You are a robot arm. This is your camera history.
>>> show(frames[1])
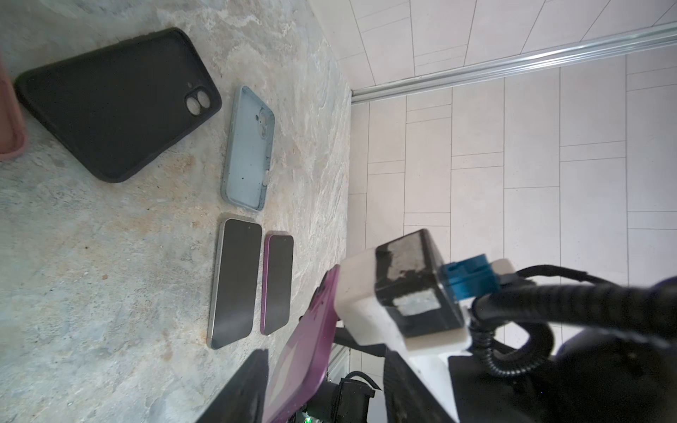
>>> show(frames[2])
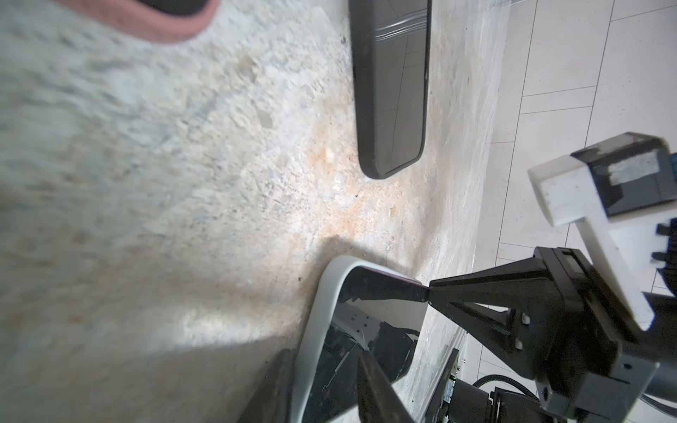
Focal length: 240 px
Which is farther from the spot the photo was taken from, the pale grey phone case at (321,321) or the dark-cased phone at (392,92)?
the dark-cased phone

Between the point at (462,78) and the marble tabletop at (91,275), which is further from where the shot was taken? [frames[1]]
the point at (462,78)

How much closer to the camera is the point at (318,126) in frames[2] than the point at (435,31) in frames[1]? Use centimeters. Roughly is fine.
48 cm

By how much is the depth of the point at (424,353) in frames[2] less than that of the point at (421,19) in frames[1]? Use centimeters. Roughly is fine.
25 cm

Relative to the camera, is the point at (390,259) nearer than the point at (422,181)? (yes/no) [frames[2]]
yes

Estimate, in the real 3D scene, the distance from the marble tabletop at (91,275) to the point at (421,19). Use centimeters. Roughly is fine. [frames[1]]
72 cm

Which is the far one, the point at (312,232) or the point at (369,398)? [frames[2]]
the point at (312,232)

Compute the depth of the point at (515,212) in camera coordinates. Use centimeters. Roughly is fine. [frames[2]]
59 cm

